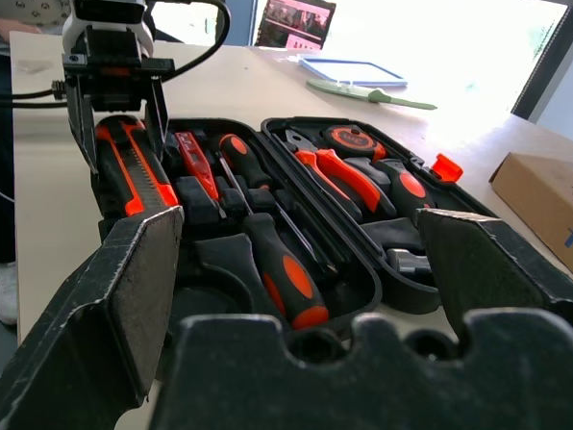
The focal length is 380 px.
Q: For this image, determine the depth of the spot at x=515, y=218. Measure in millimeters. No need to be exact.
A: 399 millimeters
Q: depth from camera for the spot at x=360, y=259
Measure in millimeters. No need to be exact.
A: 243 millimeters
Q: What's the depth of the spot at x=216, y=159 in this frame, in millimeters? No need to be exact.
A: 328 millimeters
